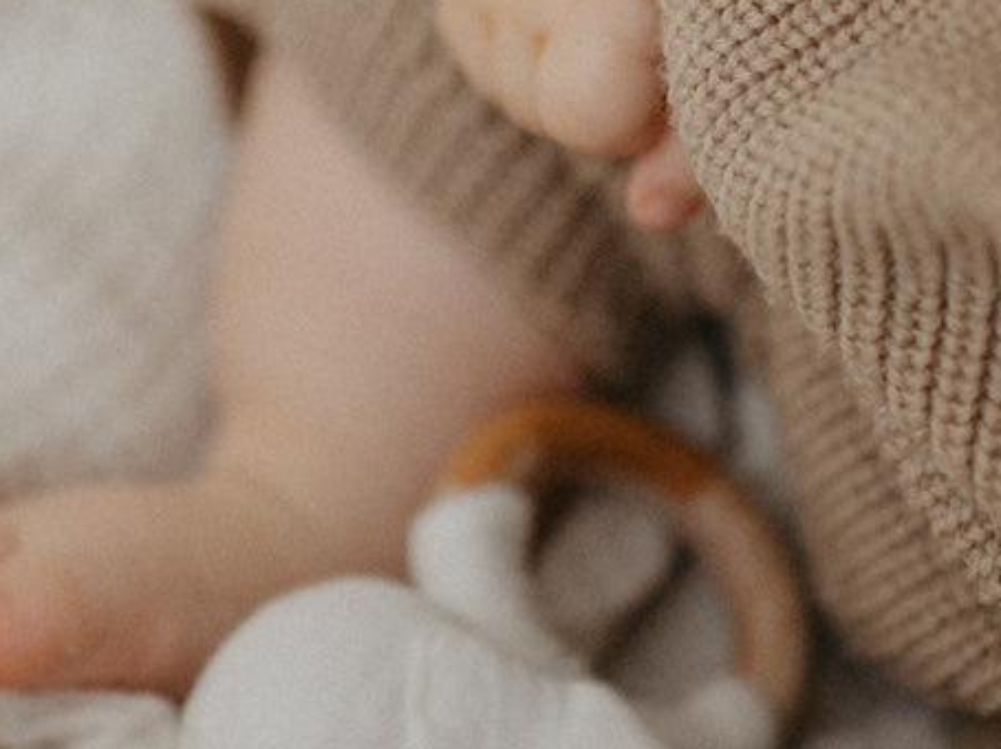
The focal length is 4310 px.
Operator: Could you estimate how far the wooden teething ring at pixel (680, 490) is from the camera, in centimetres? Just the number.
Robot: 68.9
